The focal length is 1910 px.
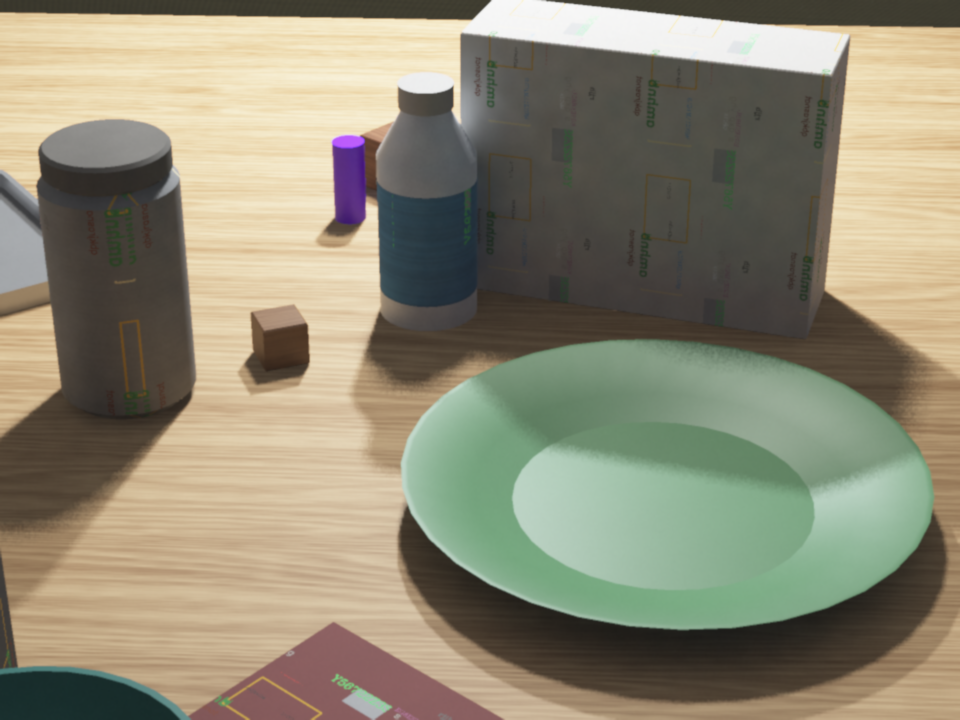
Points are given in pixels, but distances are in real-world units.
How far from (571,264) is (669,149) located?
0.305 ft

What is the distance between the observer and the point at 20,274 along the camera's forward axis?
3.634 ft

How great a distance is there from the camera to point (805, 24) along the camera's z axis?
3.653 meters

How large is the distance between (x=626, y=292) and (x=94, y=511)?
330 mm

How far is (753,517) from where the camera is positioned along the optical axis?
890 mm

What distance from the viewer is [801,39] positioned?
101.5 centimetres

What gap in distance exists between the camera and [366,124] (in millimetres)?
1312

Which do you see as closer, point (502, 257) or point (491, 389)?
point (491, 389)

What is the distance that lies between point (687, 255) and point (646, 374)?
9.3cm

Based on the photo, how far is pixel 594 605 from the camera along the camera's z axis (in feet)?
2.655

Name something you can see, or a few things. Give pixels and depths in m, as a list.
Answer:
- plate [667, 484]: 0.914 m
- box [654, 161]: 1.024 m

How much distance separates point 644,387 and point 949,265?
0.252 m

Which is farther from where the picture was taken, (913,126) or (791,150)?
(913,126)

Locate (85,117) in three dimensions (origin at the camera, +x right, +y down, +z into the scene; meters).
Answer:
(-0.273, -0.168, 1.323)

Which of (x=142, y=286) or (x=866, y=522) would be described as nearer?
(x=866, y=522)

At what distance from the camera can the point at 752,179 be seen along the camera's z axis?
1011mm

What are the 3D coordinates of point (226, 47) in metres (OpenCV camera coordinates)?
(-0.191, -0.236, 1.443)

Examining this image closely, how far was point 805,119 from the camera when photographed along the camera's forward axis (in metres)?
0.986
